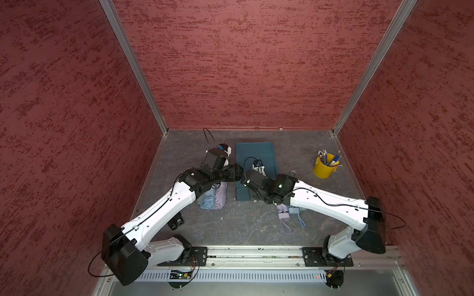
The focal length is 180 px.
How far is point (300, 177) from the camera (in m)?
0.998
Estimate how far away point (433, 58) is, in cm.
63.8
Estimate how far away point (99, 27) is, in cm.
69.9
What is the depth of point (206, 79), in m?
0.978
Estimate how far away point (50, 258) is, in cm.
52.6
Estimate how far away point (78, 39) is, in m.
0.606
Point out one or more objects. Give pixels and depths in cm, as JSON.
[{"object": "yellow pen cup", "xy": [321, 170], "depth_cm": 94.9}, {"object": "pens in cup", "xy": [323, 154], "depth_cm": 89.4}]
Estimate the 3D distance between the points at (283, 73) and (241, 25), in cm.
31.0
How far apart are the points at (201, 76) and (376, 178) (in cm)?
104.6
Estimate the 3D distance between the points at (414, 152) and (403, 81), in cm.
30.4
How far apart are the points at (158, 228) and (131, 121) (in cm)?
66.5
